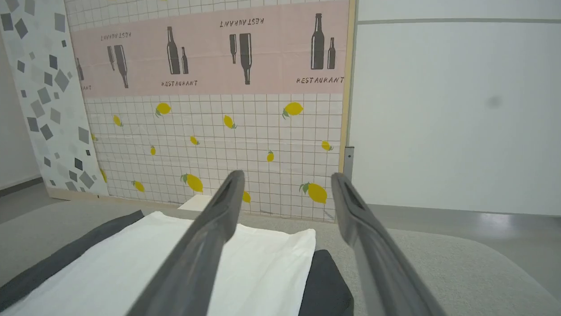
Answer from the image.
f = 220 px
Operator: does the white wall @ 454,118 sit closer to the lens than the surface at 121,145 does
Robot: yes
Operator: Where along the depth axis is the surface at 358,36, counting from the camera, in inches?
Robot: 35.2 inches
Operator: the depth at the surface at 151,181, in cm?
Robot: 111.7 centimetres
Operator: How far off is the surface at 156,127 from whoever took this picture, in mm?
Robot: 1017 millimetres
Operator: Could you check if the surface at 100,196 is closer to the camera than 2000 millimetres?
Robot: yes
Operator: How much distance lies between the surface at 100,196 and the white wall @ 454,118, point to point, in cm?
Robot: 184.0 centimetres
